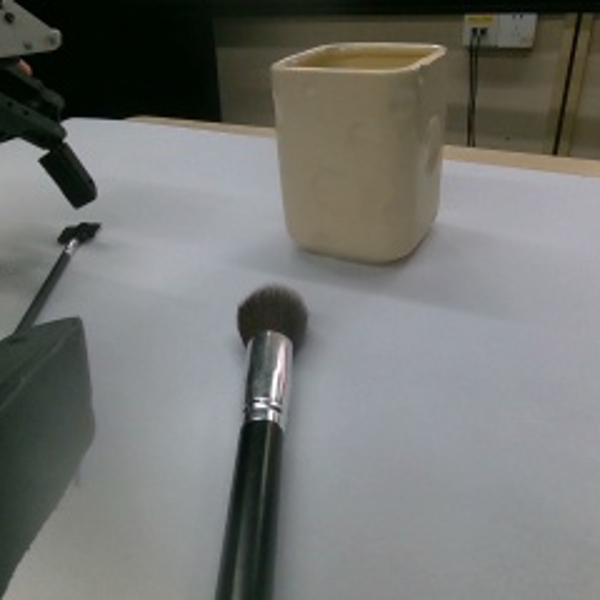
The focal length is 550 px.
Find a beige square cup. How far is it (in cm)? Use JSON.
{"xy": [358, 93], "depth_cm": 26.4}
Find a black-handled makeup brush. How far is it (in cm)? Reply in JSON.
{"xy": [273, 316], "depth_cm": 24.3}
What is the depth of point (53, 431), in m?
0.08
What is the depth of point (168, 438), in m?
0.22
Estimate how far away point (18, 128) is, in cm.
32.6
